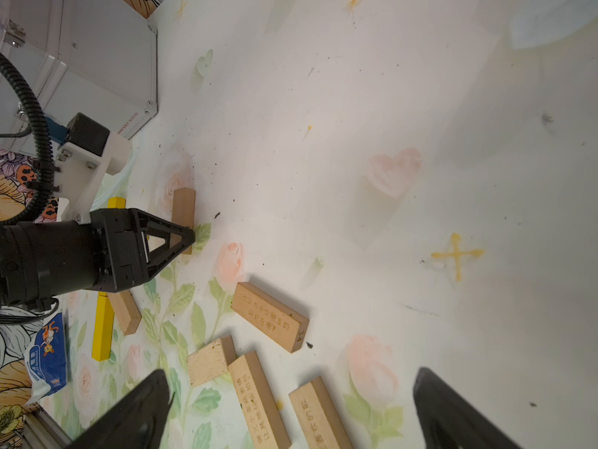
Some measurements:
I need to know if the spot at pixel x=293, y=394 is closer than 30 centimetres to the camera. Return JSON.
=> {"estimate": true}
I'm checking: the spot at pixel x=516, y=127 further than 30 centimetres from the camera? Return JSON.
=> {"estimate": false}
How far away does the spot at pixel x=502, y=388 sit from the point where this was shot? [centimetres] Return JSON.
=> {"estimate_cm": 13.9}
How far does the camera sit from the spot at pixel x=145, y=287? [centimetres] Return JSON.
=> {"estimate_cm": 35.3}
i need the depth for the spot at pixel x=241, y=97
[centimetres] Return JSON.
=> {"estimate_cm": 29.4}
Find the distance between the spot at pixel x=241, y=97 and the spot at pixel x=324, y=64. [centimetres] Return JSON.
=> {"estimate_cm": 10.7}
